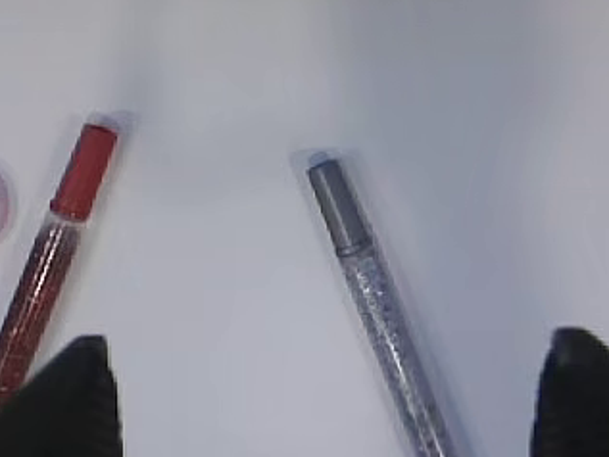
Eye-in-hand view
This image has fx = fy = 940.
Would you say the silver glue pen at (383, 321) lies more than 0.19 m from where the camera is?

Yes

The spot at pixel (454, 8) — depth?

Estimated at 0.322 m.

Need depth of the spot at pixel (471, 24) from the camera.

Approximately 0.323 m.

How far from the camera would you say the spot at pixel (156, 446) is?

Close to 0.355 m.

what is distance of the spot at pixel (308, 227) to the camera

The depth is 0.338 m.

